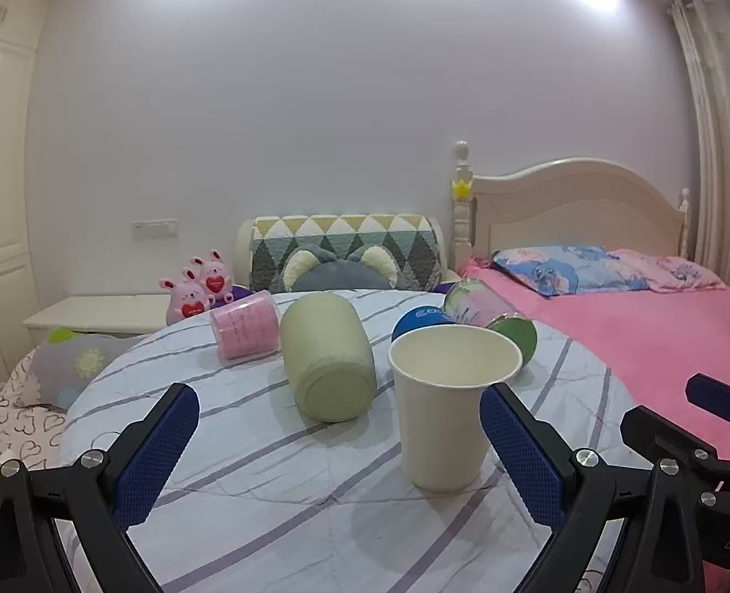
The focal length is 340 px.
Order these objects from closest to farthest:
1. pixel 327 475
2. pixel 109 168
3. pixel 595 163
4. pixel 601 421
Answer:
pixel 327 475 < pixel 601 421 < pixel 109 168 < pixel 595 163

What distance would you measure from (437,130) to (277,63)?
27.17 inches

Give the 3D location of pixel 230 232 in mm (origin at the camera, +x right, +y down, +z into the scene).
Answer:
(-539, -258, 1282)

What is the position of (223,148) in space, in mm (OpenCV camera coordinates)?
(-553, -587, 1175)

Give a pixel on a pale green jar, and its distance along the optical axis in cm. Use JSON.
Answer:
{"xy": [328, 358], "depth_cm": 23.5}

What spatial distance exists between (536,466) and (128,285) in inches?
66.40

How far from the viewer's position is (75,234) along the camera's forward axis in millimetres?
1204

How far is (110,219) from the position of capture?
3.963 feet

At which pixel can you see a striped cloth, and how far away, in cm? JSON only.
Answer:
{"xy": [256, 520], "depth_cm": 15.2}

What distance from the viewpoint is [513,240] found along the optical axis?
1.337 metres

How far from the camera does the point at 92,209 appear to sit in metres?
1.180

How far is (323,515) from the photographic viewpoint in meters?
0.160

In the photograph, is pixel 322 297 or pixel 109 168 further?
pixel 109 168

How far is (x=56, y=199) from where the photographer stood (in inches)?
44.52

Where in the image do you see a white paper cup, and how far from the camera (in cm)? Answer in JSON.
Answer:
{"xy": [447, 410], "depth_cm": 15.3}

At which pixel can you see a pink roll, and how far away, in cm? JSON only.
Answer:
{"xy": [245, 332], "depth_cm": 33.0}

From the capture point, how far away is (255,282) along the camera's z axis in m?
1.113

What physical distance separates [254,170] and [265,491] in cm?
126.3

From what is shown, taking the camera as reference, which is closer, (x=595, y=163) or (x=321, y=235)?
(x=321, y=235)

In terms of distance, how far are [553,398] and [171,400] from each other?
0.287 m

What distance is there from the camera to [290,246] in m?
1.128
